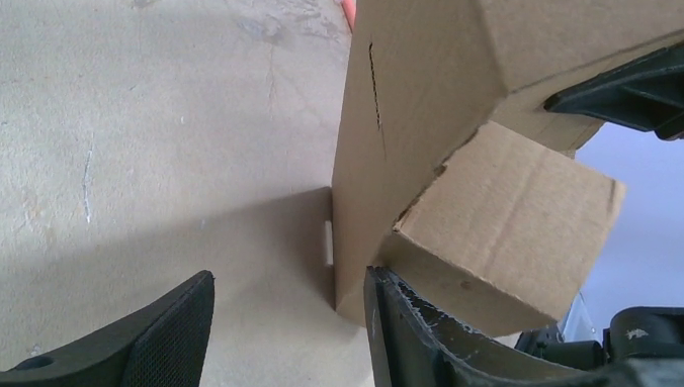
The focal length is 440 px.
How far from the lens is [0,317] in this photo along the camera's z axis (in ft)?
0.474

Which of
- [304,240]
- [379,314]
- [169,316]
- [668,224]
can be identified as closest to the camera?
[169,316]

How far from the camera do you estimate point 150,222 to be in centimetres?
19.9

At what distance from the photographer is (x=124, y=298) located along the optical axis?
0.180 m

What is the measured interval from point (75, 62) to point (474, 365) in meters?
0.209

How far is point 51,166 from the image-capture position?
0.566ft

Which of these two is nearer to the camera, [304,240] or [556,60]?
[556,60]

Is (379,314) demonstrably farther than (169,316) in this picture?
Yes

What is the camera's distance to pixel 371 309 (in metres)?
0.137

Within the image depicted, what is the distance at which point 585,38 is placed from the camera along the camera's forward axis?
72 millimetres

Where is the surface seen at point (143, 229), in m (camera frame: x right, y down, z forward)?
(-0.092, 0.017, 0.196)

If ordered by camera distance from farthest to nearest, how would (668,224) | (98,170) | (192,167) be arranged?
(668,224) > (192,167) > (98,170)

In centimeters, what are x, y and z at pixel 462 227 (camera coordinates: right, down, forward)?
(3.6, 1.0, 13.1)

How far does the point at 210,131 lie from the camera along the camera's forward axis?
24.4 cm

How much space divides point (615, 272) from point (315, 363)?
0.642 metres

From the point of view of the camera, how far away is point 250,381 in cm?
21.5

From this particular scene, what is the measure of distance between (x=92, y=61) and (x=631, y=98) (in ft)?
0.949

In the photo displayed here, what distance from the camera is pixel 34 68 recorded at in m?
0.179

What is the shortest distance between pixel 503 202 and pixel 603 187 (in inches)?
1.48

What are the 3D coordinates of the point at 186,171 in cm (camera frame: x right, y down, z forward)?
(-8.2, -1.2, 22.4)

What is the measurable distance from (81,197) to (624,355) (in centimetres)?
47.5

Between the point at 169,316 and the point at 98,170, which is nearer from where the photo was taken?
the point at 169,316

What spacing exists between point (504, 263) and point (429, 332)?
5.4 centimetres
